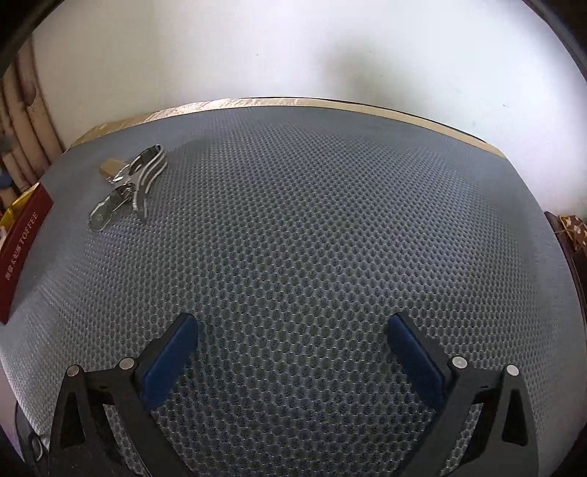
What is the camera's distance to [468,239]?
0.465ft

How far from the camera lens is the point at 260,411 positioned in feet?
0.277

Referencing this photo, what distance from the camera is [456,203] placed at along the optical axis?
0.542 feet

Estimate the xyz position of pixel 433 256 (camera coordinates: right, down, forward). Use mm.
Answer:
(99, 5, 135)

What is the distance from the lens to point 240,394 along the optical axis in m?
0.090

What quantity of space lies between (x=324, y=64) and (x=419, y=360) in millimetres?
465

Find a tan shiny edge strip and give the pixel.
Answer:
(294, 101)

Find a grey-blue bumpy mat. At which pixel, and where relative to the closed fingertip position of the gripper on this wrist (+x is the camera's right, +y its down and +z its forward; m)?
(311,227), offset (0.012, -0.051, 0.022)

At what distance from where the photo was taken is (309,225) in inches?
6.09

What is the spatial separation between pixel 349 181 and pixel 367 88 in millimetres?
316

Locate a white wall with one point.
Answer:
(256,47)

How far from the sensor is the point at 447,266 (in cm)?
12.9

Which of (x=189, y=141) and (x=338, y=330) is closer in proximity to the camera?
(x=338, y=330)

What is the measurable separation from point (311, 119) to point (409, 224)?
0.200 metres

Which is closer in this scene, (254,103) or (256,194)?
(256,194)

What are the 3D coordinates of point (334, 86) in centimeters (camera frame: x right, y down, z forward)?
(8.3, -31.7, 35.4)

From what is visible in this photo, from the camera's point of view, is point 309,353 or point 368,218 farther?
point 368,218

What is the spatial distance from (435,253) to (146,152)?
1.029 ft

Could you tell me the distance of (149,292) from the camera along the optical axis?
0.124 metres

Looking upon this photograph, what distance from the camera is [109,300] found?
11.9 centimetres
